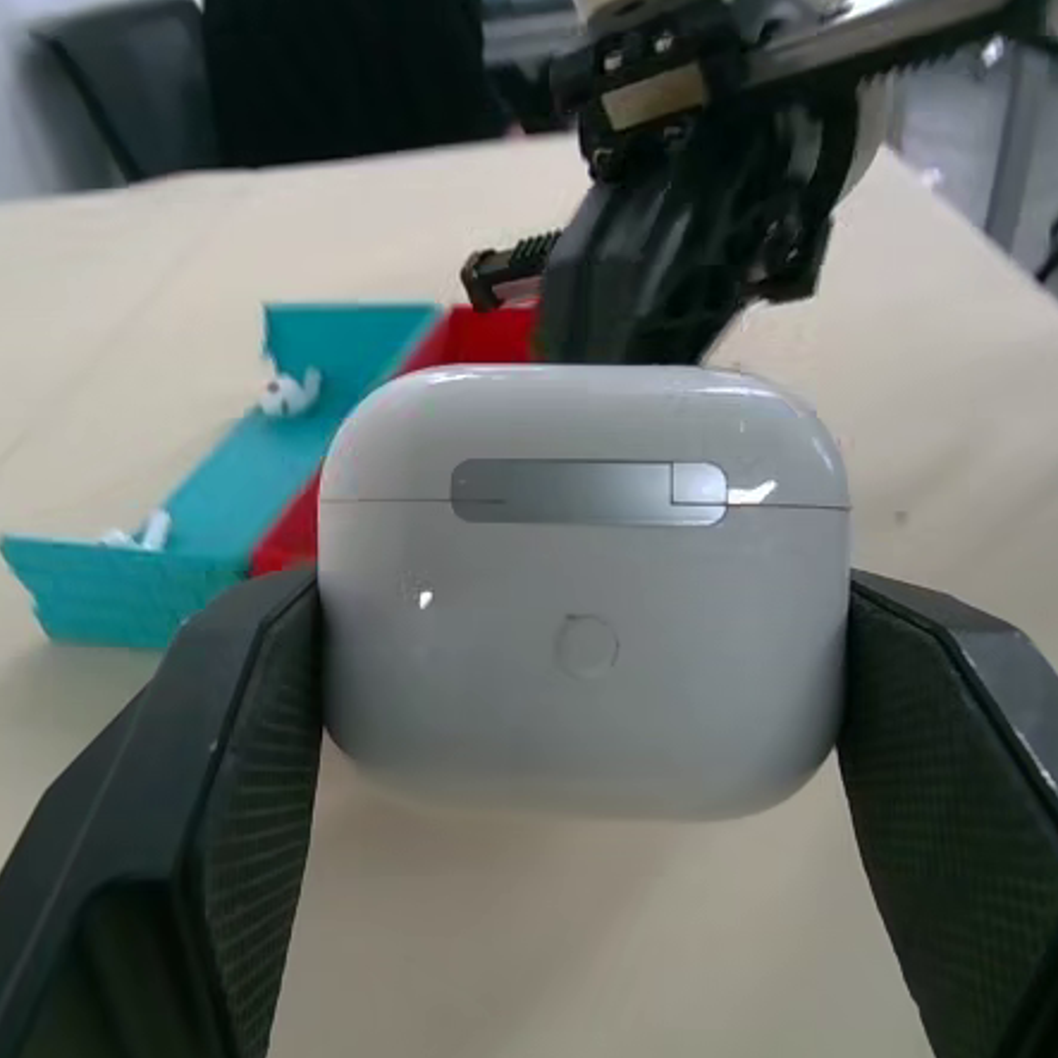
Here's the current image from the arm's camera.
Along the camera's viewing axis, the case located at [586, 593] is 0.088m out.
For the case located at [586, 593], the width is 0.052m.
